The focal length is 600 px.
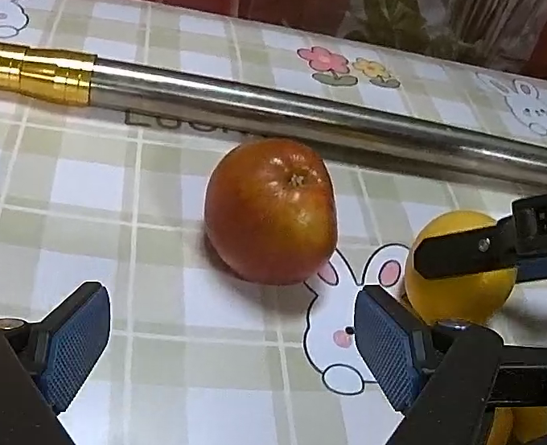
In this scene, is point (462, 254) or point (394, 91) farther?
point (394, 91)

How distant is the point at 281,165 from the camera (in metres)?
0.26

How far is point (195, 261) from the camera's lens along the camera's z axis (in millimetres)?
282

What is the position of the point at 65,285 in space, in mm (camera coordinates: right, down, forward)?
(-89, 29, 250)

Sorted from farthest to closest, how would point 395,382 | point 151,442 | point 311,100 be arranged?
point 311,100, point 151,442, point 395,382

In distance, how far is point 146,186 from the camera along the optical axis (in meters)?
0.30

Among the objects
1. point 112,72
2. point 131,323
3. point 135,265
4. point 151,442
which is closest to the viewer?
point 151,442

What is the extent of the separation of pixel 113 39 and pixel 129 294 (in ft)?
0.68

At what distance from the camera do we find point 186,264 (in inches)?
10.98

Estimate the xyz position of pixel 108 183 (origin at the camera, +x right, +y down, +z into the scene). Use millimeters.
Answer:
(-83, -19, 297)

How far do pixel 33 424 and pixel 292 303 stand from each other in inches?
8.45

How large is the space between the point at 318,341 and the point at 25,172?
165mm

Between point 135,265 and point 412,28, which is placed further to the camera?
point 412,28

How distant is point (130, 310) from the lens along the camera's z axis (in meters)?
0.25

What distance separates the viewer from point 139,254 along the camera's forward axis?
0.27m

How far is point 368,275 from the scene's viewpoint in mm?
307

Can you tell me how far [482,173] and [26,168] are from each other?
28.7cm

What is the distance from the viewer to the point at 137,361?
237 millimetres

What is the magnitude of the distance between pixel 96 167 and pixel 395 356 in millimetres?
227

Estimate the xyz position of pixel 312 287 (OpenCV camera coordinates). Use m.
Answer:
(0.019, 0.032, 0.292)

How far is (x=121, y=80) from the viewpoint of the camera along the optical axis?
1.048 feet

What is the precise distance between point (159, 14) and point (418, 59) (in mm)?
226

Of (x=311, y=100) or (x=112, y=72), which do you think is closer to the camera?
(x=112, y=72)
